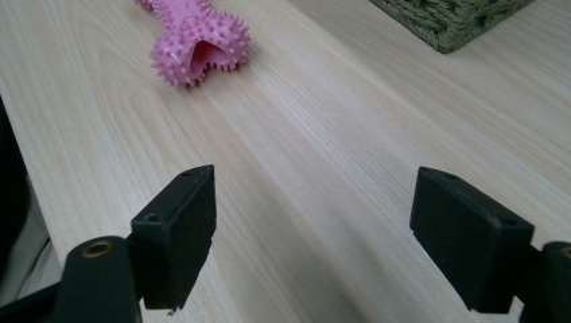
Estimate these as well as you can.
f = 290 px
Depth of the toy at [195, 46] from the viewer? Use a full sentence.
The picture puts the toy at [195, 46] at a depth of 16.9 cm.
Tell me the distance between the camera and the spot at [502, 202]. Use a full sentence.
Along the camera's viewing axis, the spot at [502, 202] is 13.6 cm out.
Could you check if the spot at [160, 236] is closer to the camera than 10 cm? (yes/no)
yes
If you stretched a string from the toy at [195, 46] straight to the spot at [502, 202], how long would it be? Use a full sentence.
A string stretched from the toy at [195, 46] to the spot at [502, 202] would measure 17.9 cm.
If I drew a straight line from the spot at [160, 244] to the spot at [539, 143], how long would it be? Use a full sentence.
The spot at [160, 244] and the spot at [539, 143] are 17.9 cm apart.
I'm wondering how far the spot at [160, 236] is from the spot at [313, 30]. Reply in plain English.
Straight-line distance, the spot at [313, 30] to the spot at [160, 236]: 17.3 cm.
